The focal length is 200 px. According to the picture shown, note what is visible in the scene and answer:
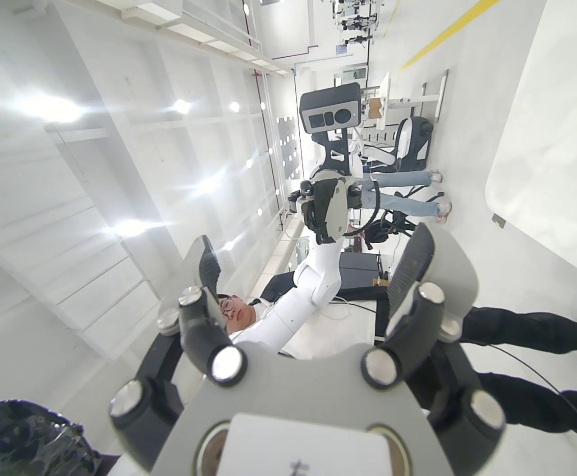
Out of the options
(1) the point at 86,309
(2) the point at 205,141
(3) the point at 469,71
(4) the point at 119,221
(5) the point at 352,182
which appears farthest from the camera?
(2) the point at 205,141

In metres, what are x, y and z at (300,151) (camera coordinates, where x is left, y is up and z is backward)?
(0.166, 2.217, -6.239)

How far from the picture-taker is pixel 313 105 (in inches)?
8.84

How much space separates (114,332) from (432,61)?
4956 mm

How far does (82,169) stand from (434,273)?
330.2 centimetres

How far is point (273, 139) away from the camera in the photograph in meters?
5.76

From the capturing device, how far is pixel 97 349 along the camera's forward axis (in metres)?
2.23

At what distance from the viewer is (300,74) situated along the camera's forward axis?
5.51 metres

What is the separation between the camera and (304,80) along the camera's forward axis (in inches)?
219.52

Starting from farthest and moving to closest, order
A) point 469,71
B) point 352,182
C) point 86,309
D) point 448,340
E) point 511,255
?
point 86,309
point 469,71
point 511,255
point 352,182
point 448,340

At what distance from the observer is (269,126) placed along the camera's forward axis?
562.6cm

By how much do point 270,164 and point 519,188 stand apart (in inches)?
228.81

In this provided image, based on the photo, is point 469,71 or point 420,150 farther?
point 420,150

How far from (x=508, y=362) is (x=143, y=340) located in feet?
12.55

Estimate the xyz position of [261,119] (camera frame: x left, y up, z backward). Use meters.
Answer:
(1.191, 2.764, -5.350)

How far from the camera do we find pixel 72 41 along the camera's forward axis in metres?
2.07

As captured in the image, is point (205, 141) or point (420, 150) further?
point (205, 141)

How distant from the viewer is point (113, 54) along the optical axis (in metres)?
2.40

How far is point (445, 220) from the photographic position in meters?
2.07

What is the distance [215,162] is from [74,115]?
189.1cm

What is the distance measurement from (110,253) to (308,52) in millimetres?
6049

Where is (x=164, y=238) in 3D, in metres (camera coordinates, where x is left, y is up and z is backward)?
(2.073, -0.230, -2.945)
